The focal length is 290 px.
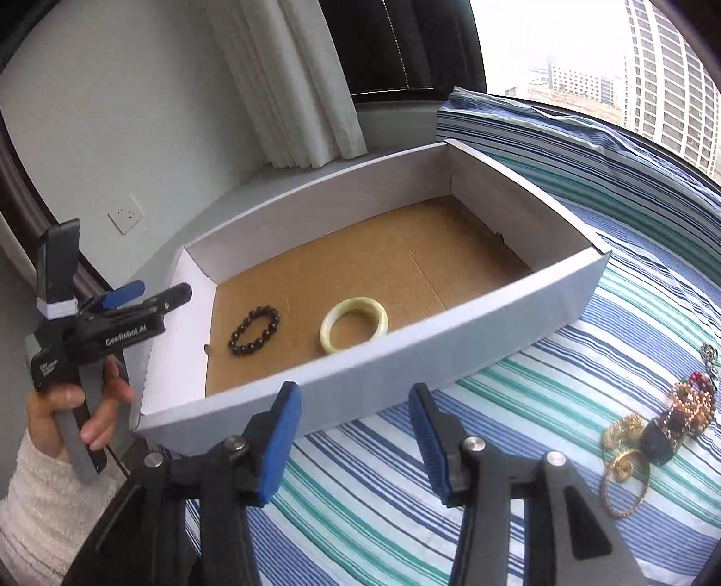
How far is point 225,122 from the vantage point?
71.3 cm

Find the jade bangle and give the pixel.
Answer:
[354,324]

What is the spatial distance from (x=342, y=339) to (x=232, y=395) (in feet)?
0.492

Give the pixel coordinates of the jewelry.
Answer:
[654,433]

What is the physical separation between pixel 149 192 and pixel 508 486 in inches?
37.16

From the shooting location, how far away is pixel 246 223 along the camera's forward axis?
40.6 centimetres

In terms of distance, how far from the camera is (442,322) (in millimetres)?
189

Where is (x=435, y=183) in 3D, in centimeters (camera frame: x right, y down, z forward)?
(12.6, -18.4, 44.0)

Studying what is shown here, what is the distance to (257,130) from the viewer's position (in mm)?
728

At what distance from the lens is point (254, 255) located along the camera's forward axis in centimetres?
44.7

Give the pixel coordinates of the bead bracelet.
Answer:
(254, 336)

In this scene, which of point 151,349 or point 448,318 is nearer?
point 448,318

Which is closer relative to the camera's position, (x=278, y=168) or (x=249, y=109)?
(x=249, y=109)

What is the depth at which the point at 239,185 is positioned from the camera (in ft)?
2.710

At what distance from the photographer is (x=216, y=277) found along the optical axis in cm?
44.8

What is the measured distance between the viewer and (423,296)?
0.331 m

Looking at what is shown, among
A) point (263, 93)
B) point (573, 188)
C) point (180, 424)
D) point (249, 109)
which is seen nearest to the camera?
point (180, 424)

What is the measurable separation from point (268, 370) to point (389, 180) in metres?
0.326

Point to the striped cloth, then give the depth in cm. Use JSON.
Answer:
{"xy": [404, 479], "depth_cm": 20.4}

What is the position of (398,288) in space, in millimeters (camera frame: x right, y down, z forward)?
(47, -6, 348)

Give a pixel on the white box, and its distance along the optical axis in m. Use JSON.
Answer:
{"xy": [451, 335], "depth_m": 0.191}

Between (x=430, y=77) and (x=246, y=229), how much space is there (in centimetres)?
59.9
